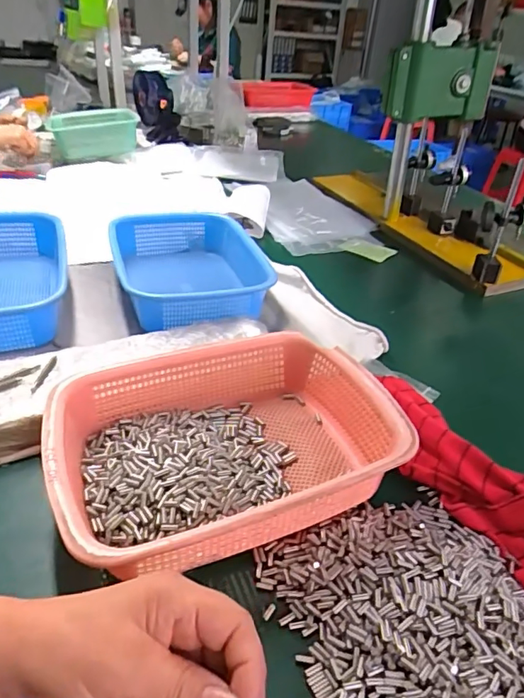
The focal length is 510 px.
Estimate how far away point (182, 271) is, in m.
0.717
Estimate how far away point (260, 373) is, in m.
0.423
